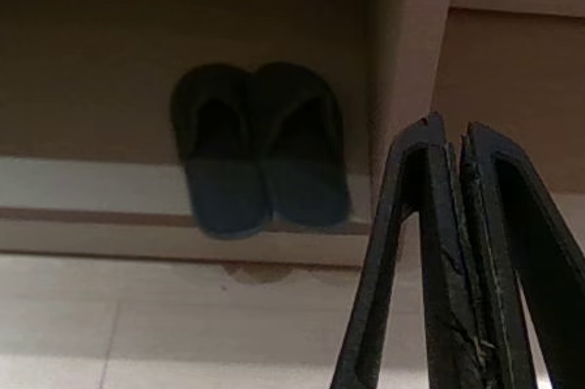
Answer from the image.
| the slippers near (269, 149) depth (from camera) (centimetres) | 91.2 |
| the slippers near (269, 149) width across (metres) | 0.179 |
